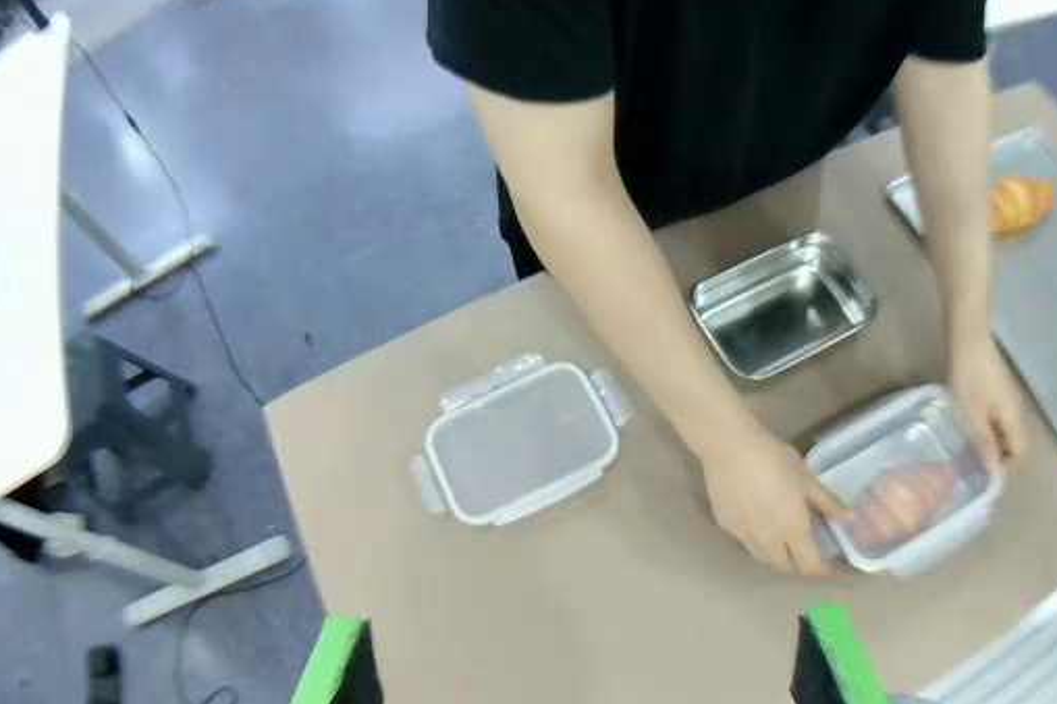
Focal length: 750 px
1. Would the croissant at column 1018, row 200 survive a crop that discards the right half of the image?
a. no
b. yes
a
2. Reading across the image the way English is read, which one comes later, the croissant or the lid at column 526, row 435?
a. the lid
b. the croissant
b
